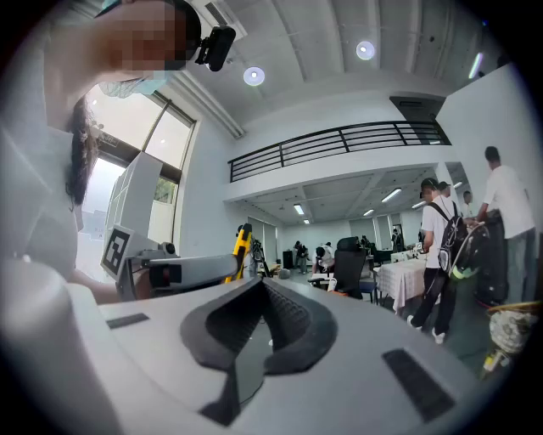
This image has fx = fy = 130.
depth at pixel (337, 151) (meters): 2.49
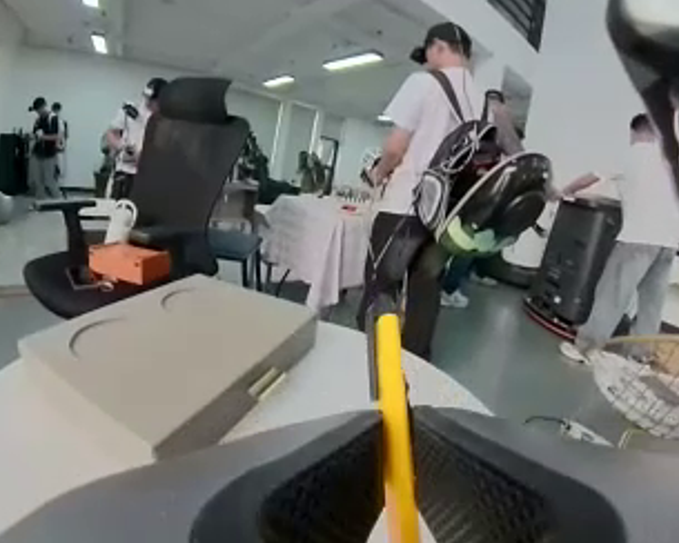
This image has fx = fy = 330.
depth at pixel (183, 101) (meters): 1.19
